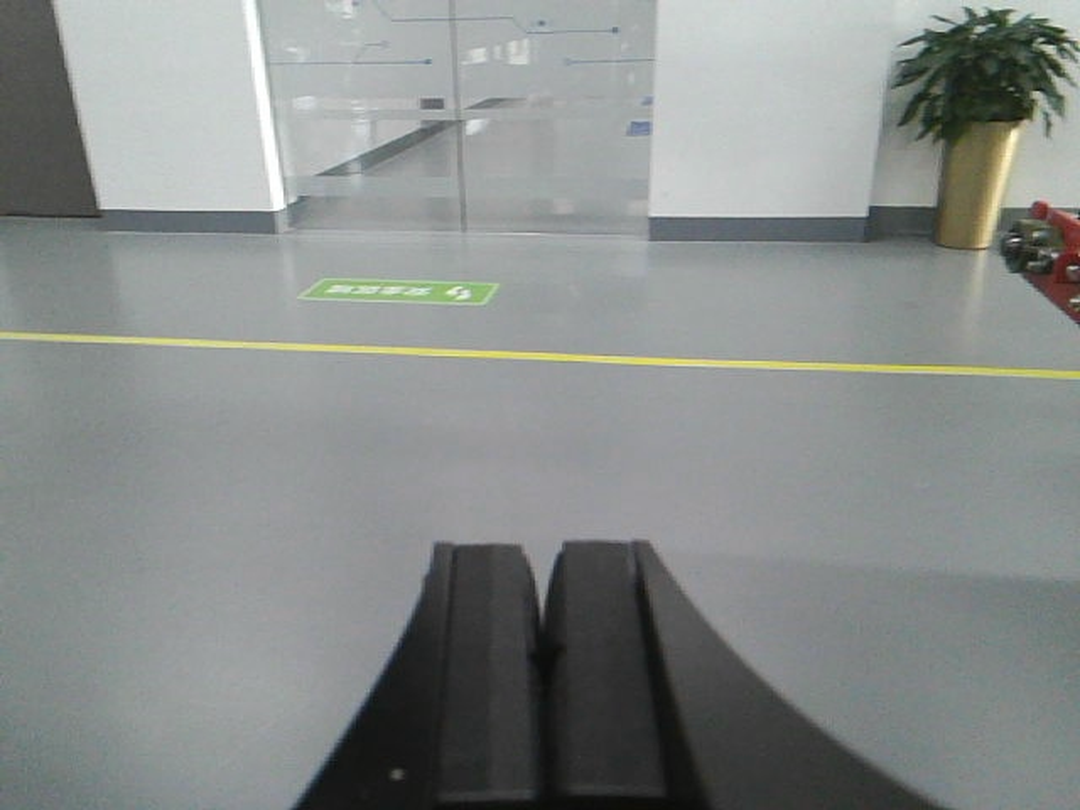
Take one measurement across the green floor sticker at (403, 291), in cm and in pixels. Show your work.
Physical size ≈ 71.2 cm
Endpoints: (309, 288), (493, 294)
Size in pixels = √((493 − 309)² + (294 − 288)²) = 184 px
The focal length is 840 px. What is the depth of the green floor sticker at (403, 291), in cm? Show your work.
Distance = focal length × physical size ÷ size in pixels = 840 × 71.2 ÷ 184 = 325.0 cm
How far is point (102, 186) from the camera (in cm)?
398.2
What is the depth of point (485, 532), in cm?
167.6
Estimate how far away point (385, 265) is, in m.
3.462
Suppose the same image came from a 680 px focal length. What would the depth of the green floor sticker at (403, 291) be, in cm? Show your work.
Distance = focal length × physical size ÷ size in pixels = 680 × 71.2 ÷ 184 = 263.1 cm
